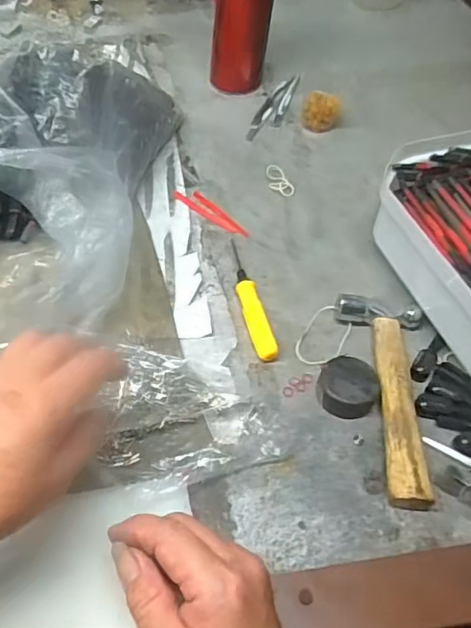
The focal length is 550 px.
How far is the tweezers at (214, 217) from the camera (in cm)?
50.4
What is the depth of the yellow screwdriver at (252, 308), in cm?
43.5
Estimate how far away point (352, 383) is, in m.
0.366
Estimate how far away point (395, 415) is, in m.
0.366
